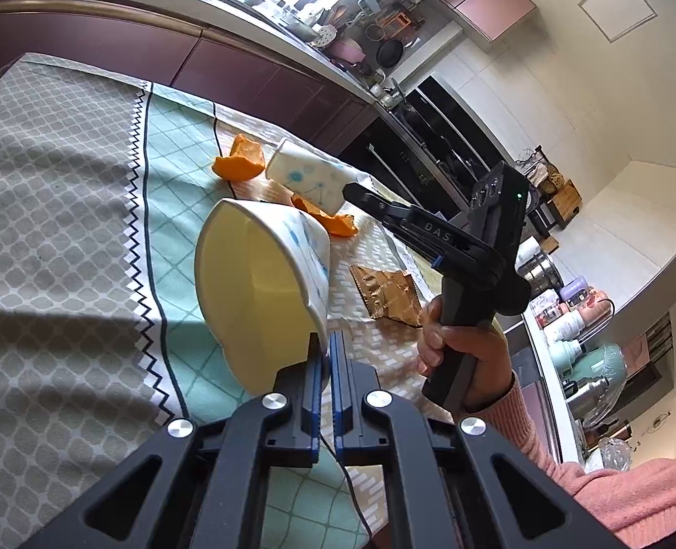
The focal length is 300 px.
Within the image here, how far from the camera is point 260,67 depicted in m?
0.674

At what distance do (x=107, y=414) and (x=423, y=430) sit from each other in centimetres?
12.6

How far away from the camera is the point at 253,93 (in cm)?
75.5

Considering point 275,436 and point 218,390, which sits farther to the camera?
point 218,390

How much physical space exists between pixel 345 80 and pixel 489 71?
56.41 inches

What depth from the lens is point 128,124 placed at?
0.192 m

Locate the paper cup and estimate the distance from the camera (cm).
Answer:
(260, 284), 14.9 cm

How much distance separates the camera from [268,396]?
8.2 cm

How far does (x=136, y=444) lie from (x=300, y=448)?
9.0 centimetres

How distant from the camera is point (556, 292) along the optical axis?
1.406 meters

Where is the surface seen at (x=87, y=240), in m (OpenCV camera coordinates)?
(-0.140, -0.018, 0.127)

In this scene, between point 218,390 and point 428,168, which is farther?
point 428,168

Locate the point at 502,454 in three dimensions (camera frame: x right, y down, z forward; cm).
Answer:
(4.1, 4.4, 5.6)

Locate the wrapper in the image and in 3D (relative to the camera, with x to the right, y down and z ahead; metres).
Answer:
(386,293), at (0.053, 0.020, 0.333)

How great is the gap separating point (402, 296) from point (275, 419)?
0.288 metres

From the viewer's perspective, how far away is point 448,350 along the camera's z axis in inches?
9.72

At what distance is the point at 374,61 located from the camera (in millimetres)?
1809

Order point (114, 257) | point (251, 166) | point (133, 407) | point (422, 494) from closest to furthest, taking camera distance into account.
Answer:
point (422, 494), point (133, 407), point (114, 257), point (251, 166)

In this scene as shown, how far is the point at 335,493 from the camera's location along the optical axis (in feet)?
0.505

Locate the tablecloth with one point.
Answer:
(48, 240)
